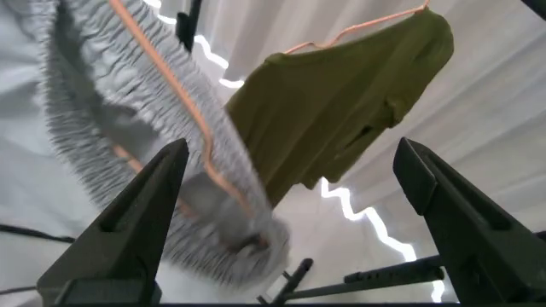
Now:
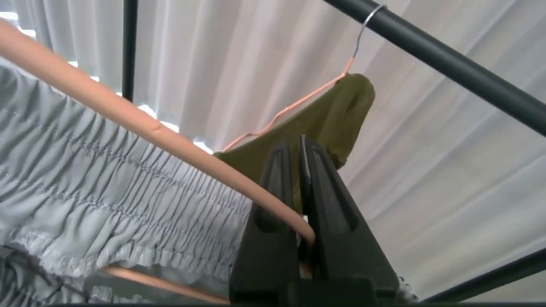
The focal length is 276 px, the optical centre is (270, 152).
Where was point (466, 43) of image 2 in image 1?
out of view
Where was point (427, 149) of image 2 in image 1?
[485, 122]
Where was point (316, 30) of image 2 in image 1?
out of view
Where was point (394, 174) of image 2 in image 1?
[441, 142]
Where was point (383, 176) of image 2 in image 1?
[428, 142]
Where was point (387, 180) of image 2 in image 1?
[432, 147]
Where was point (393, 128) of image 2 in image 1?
[453, 93]
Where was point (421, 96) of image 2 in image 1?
[496, 62]
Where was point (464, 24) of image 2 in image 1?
out of view
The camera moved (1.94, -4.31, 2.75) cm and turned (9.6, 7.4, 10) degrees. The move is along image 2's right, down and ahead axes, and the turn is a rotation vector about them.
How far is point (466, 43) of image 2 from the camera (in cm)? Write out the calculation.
Same point in image 1: out of view, so can't triangulate
Depth ≈ 74.3 cm
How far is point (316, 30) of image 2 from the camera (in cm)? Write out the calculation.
Same point in image 1: out of view, so can't triangulate
Depth ≈ 93.6 cm
